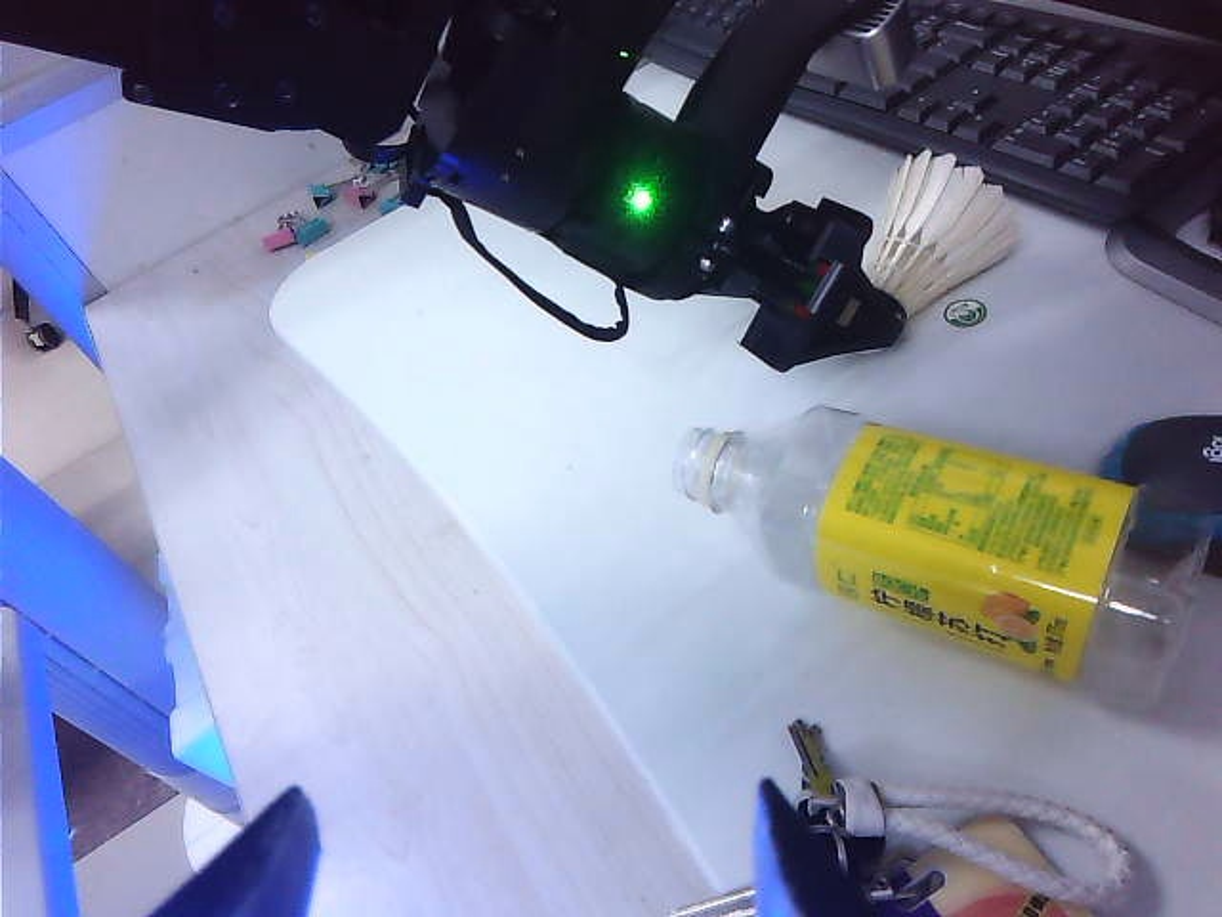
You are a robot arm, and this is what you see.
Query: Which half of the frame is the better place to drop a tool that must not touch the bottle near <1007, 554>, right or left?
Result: left
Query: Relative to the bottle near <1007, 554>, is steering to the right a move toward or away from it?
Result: toward
